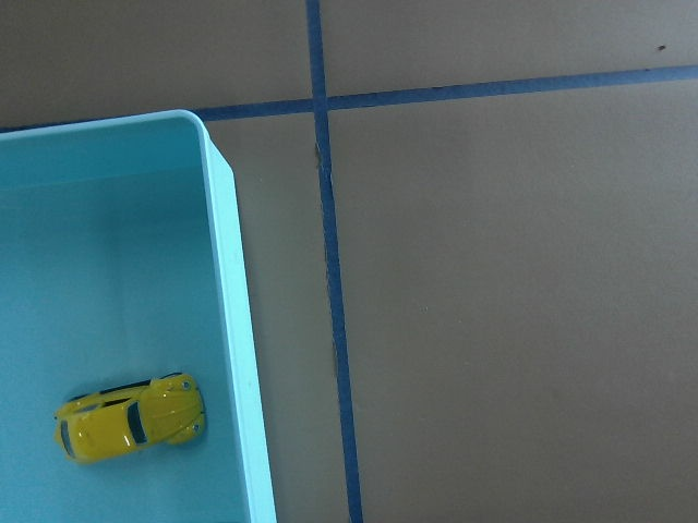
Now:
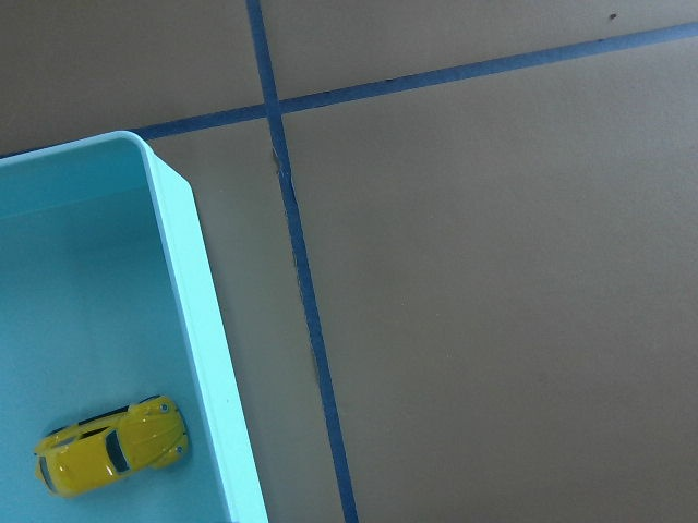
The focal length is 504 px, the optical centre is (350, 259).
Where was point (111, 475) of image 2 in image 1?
[129, 446]
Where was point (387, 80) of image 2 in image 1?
[435, 87]
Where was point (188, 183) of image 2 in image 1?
[230, 168]
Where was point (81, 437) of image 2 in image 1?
[103, 405]
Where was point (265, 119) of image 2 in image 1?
[311, 113]
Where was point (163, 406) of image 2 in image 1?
[184, 384]
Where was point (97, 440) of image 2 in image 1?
[119, 410]
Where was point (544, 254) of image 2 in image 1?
[571, 273]
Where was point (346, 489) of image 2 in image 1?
[353, 484]
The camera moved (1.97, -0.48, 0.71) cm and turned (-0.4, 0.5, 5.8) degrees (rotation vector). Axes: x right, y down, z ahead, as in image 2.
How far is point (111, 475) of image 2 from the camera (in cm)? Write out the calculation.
Match in image 1: (129, 446)
Lens distortion: small
Without the rotation = (129, 446) rotated by (0.4, -0.5, -5.8) degrees = (144, 464)
Shift in x = 144 - 111 = 33 px
Pixels from centre = 144 - 350 = -206 px
Depth = (focal length * move right - pixels from centre * move ahead) / shift = (504 * 1.97 - (-206) * 0.71) / 33 = (992.88 - (-146.26)) / 33 = 1139.14 / 33 = 34.5 cm
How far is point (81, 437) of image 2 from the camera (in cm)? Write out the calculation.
Match in image 1: (103, 405)
Lens distortion: small
Without the rotation = (103, 405) rotated by (0.4, -0.5, -5.8) degrees = (114, 426)
Shift in x = 114 - 81 = 33 px
Pixels from centre = 114 - 350 = -236 px
Depth = (focal length * move right - pixels from centre * move ahead) / shift = (504 * 1.97 - (-236) * 0.71) / 33 = (992.88 - (-167.56)) / 33 = 1160.44 / 33 = 35.2 cm
